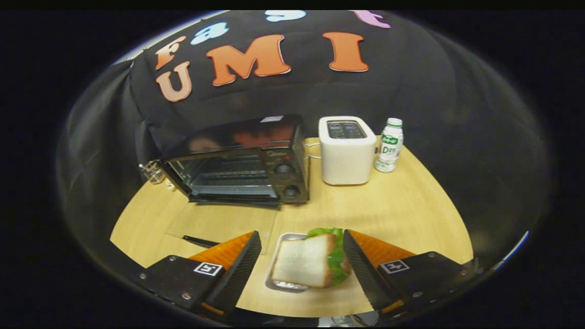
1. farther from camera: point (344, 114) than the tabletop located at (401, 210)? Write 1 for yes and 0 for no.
1
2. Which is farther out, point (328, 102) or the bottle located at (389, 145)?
Point (328, 102), I'd say.
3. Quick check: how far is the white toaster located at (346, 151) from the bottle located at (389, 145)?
It's about 140 millimeters.
